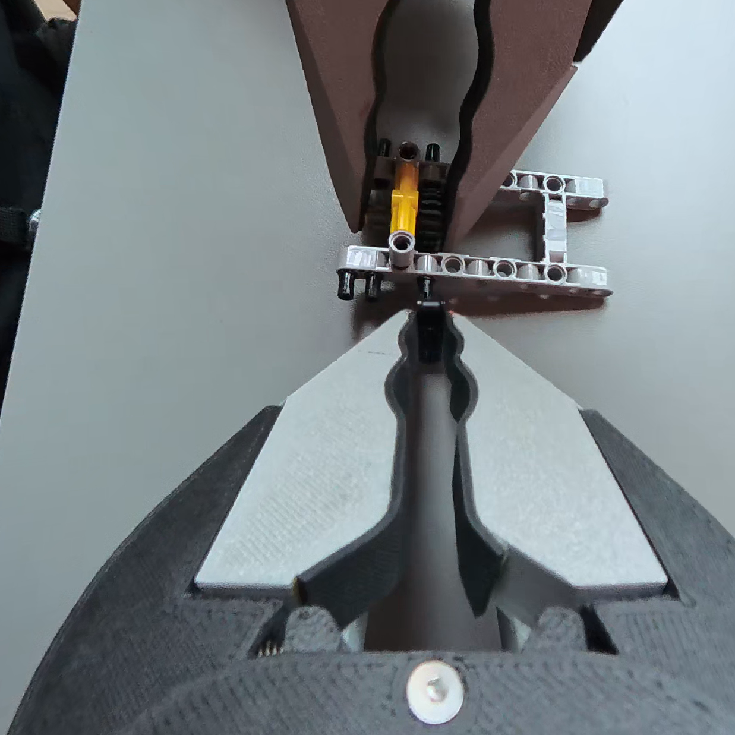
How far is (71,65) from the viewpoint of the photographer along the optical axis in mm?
214

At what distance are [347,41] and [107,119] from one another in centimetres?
13.0

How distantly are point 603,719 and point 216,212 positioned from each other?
0.183 m

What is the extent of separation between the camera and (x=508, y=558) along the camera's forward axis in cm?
6.6

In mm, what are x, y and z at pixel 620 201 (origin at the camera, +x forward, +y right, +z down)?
(154, 87, -57)

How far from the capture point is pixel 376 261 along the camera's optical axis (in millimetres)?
146

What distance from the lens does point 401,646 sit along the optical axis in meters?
0.135

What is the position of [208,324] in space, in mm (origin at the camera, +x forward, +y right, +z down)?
(173, -53, -15)

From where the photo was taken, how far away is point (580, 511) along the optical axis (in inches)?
2.78

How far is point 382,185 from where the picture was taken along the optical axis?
15.4 centimetres

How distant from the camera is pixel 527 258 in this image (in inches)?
6.13

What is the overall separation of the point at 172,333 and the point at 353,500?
121mm

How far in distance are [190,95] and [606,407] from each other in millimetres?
195

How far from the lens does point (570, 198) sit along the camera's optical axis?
0.152 meters

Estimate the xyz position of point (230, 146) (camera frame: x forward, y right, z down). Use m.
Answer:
(0.190, -0.050, -0.084)

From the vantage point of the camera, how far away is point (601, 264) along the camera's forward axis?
0.492 ft
